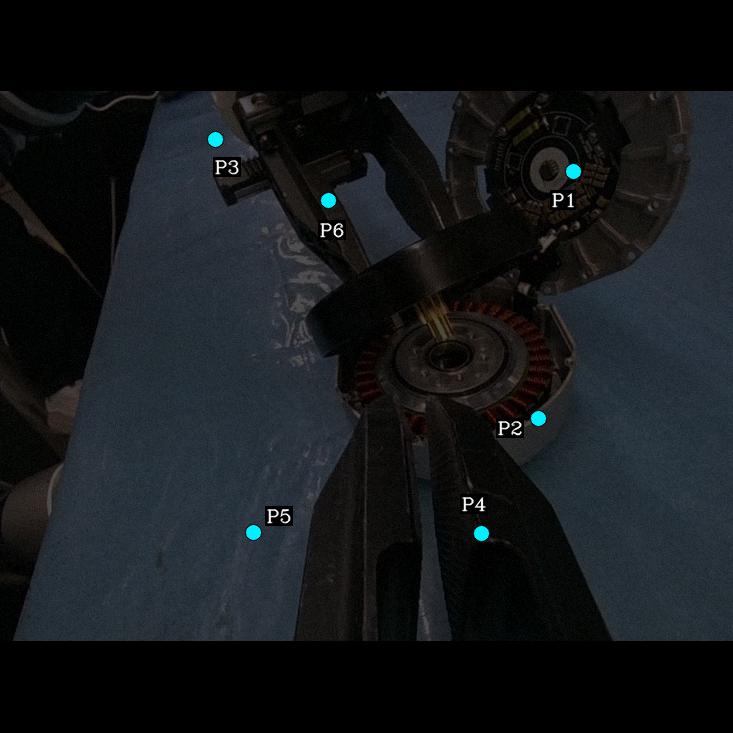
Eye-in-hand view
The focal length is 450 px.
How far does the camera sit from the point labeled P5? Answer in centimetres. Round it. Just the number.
18

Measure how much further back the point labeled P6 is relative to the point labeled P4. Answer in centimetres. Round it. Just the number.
9

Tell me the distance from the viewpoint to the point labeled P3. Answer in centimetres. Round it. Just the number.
56

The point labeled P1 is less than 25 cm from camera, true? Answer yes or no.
yes

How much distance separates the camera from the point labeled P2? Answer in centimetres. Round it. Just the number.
15

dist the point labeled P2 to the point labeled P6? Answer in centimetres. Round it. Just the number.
10

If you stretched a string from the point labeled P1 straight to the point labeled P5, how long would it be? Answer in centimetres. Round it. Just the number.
18

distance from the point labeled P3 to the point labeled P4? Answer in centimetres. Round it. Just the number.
62

